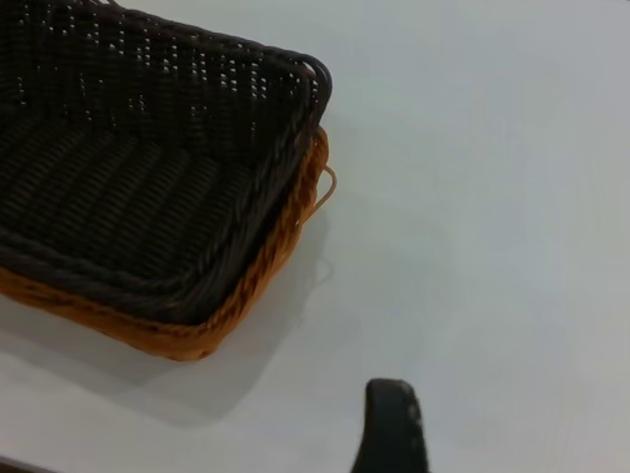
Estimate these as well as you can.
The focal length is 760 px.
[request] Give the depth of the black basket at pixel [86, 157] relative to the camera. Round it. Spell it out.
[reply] fifty-eight centimetres
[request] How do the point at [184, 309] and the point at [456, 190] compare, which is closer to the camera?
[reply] the point at [184, 309]
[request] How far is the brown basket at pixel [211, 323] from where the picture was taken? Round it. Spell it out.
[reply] forty-three centimetres
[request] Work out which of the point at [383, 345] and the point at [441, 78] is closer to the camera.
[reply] the point at [383, 345]
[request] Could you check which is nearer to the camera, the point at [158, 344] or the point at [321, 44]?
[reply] the point at [158, 344]
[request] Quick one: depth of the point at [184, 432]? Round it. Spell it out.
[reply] forty-eight centimetres
